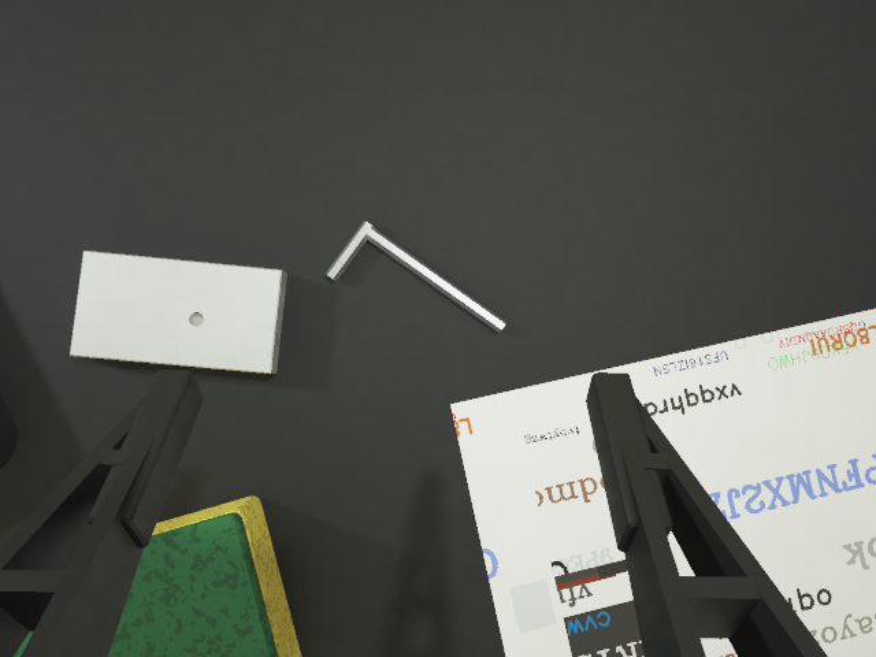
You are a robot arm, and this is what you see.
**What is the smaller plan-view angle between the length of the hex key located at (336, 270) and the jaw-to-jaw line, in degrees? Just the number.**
35

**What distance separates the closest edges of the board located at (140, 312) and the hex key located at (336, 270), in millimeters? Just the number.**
14

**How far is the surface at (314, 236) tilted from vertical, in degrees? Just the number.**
90

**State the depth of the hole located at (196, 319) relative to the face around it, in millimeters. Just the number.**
4

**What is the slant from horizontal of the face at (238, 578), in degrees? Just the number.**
0

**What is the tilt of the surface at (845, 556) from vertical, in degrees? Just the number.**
90

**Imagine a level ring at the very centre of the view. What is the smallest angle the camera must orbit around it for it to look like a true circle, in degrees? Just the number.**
5

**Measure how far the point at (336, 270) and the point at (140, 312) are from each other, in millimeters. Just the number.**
70

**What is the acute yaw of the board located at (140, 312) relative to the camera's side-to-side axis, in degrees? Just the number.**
5

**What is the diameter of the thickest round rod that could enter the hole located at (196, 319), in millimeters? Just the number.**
5

